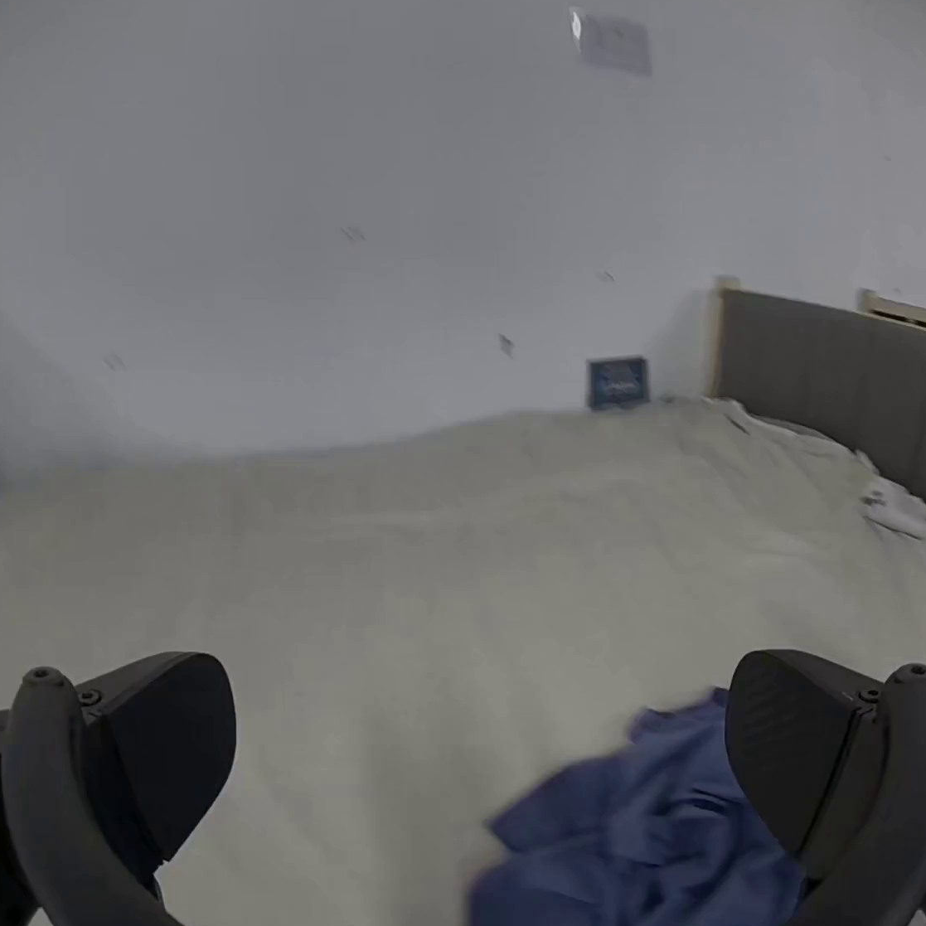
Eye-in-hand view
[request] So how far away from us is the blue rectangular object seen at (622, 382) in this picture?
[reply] 1.233 metres.
